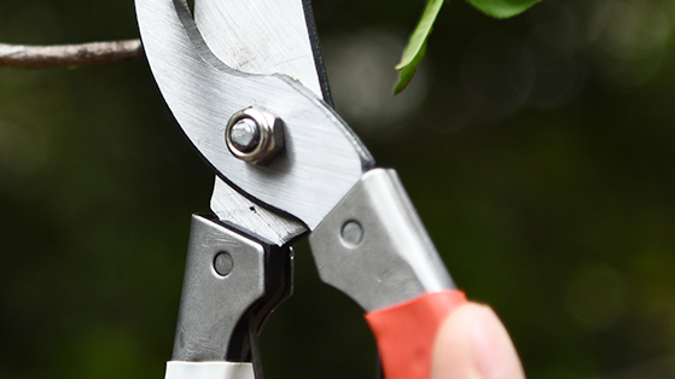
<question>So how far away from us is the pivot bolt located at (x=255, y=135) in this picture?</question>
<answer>Around 26.3 cm.</answer>
